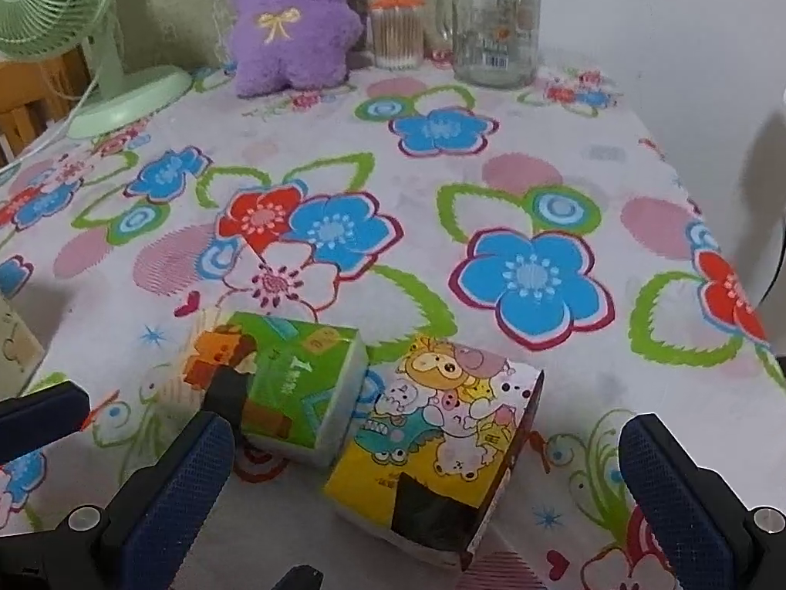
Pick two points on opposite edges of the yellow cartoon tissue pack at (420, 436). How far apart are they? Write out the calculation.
True size ≈ 5.0 cm
Opposite edges: (368, 413), (508, 476)
Size in the image = √((508 − 368)² + (476 − 413)²) = 154 px
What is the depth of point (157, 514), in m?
0.07
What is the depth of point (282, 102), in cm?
42.0
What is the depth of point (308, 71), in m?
0.42
